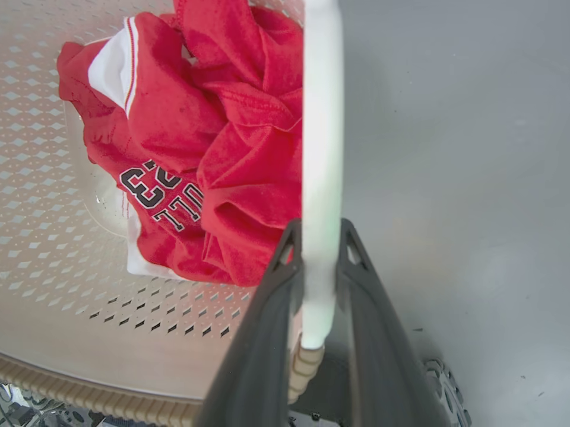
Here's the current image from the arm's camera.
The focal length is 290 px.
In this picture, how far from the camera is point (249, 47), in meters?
0.187
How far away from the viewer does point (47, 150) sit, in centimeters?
28.5
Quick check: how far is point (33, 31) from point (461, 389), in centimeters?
64.3
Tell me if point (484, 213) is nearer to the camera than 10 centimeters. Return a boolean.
false
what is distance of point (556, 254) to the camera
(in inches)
12.5
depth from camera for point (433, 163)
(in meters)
0.342
